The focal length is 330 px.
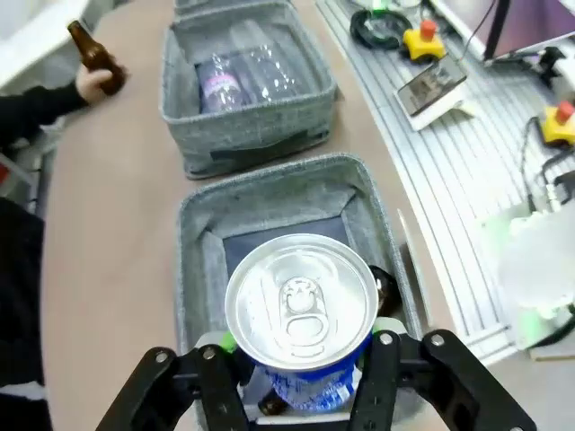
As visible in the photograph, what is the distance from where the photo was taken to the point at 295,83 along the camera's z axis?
1.400 ft

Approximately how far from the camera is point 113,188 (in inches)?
18.95

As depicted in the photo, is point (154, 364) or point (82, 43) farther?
point (82, 43)

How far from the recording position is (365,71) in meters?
0.68

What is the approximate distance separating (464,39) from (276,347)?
2.915 ft

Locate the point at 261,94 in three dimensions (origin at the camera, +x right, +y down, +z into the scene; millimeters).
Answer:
(-36, -174, 429)

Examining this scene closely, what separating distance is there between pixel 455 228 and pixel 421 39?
1.451 feet

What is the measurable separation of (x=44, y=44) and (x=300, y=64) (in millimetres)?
1049

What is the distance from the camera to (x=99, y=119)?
1.830 ft

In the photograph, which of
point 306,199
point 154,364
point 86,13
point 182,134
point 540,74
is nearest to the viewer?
point 154,364

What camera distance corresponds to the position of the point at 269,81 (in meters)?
0.43

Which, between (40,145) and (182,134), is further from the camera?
(40,145)

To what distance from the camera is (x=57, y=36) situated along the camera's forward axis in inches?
32.62

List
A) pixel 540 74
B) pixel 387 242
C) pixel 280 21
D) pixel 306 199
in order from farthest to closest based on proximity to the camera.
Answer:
pixel 540 74
pixel 280 21
pixel 306 199
pixel 387 242

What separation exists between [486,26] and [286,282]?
87.3cm

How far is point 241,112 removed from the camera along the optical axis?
1.185 feet

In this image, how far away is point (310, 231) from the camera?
40.2cm

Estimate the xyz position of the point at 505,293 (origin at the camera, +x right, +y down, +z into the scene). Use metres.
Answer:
(0.364, 0.122, 0.451)

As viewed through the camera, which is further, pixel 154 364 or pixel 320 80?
pixel 320 80

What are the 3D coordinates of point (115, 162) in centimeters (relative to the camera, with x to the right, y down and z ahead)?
(-29.7, -10.0, 50.3)

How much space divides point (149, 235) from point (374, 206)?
0.31m

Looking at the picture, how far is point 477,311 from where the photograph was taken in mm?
454

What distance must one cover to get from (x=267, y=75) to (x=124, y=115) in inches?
11.98
